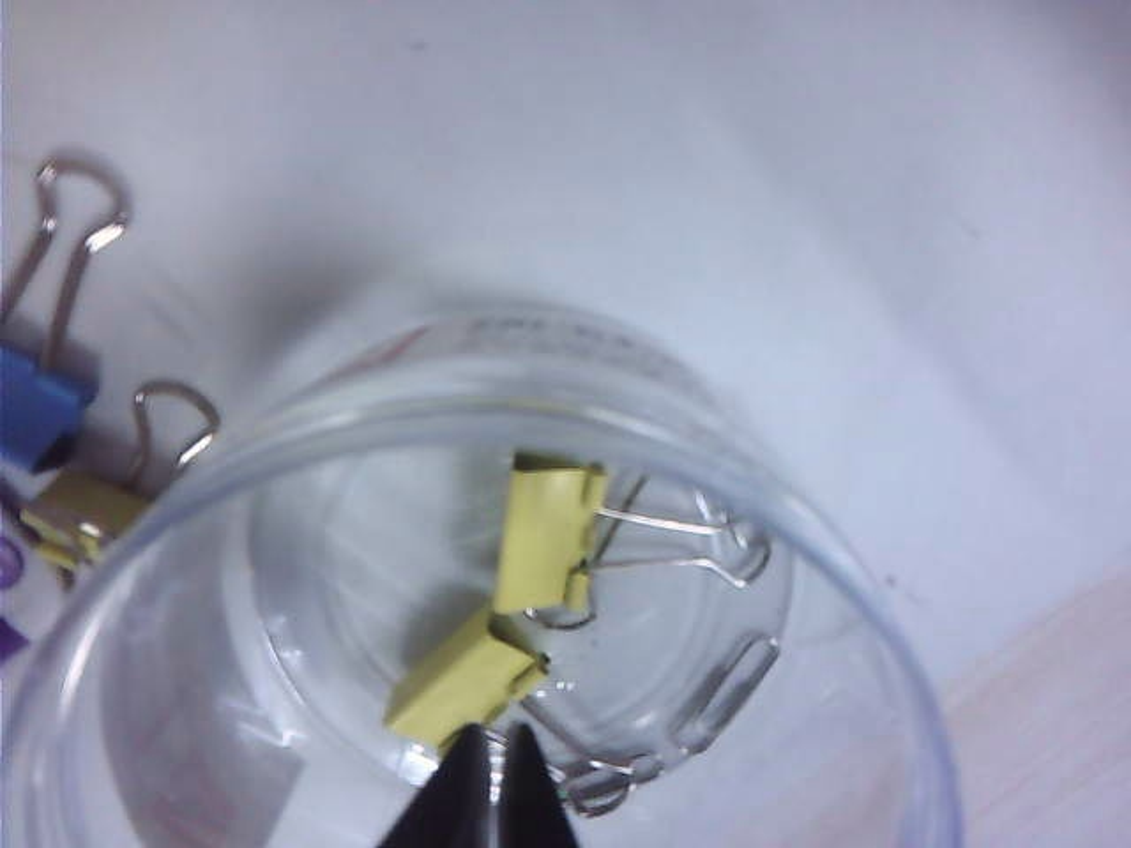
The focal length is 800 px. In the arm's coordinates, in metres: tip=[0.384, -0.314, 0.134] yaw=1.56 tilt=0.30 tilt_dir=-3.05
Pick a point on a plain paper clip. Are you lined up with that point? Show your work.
Plain paper clip: at (734, 679)
Spot straight below the gripper: (533, 604)
Error right in the image ≈ 0.036 m
Error up in the image ≈ -0.019 m
Image right, in the arm's axes = (cos(yaw), sin(yaw)) = (cos(1.56), sin(1.56)) = (0.011, 1.000)
Image up, in the arm's axes = (-sin(yaw), cos(yaw)) = (-1.000, 0.011)
Move = error right × image right + error up × image up = 0.036 × (0.011, 1.000) + (-0.019) × (-1.000, 0.011) = (0.019, 0.036) m
Goal = tip + move = (0.384, -0.314) + (0.019, 0.036) = (0.403, -0.278) m
Distance to move = √(0.019² + 0.036²) = 0.041 m
Lined up (within 0.02 m)? 0.041 ≥ 0.02, so no
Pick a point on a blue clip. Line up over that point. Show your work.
Blue clip: at (32, 403)
Spot straight below the gripper: (533, 604)
Error right in the image ≈ -0.079 m
Error up in the image ≈ 0.032 m
Image right, in the arm's axes = (cos(yaw), sin(yaw)) = (cos(1.56), sin(1.56)) = (0.011, 1.000)
Image up, in the arm's axes = (-sin(yaw), cos(yaw)) = (-1.000, 0.011)
Move = error right × image right + error up × image up = -0.079 × (0.011, 1.000) + 0.032 × (-1.000, 0.011) = (-0.033, -0.079) m
Goal = tip + move = (0.384, -0.314) + (-0.033, -0.079) = (0.351, -0.393) m
Distance to move = √((-0.033)² + (-0.079)²) = 0.086 m
Already lined up (within 0.02 m)? 0.086 ≥ 0.02, so no
